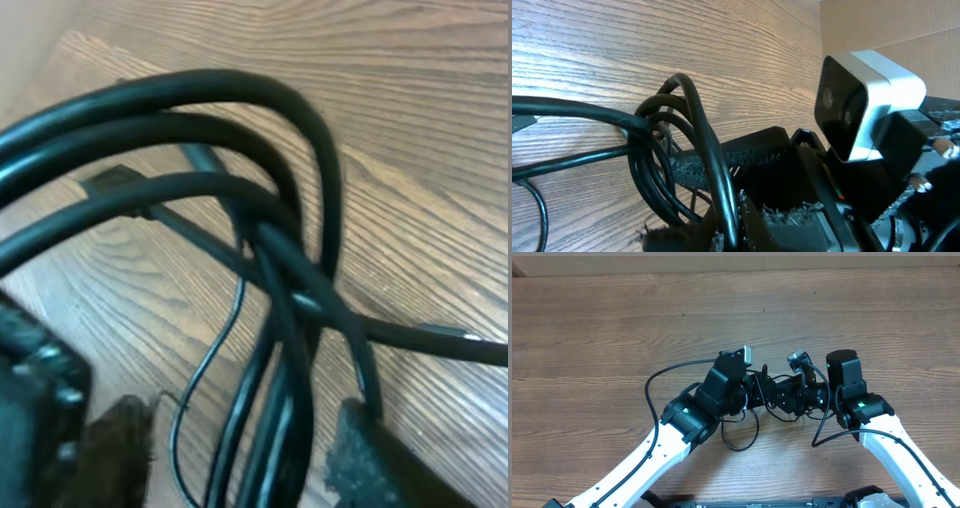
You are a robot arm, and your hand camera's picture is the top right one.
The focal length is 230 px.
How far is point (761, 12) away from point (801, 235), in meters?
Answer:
0.510 m
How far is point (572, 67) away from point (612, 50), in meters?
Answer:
0.048 m
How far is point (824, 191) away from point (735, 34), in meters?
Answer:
0.382 m
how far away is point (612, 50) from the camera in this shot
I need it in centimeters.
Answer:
26.3 cm
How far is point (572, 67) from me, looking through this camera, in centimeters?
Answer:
23.2 cm
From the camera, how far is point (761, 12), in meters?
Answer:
0.507 m
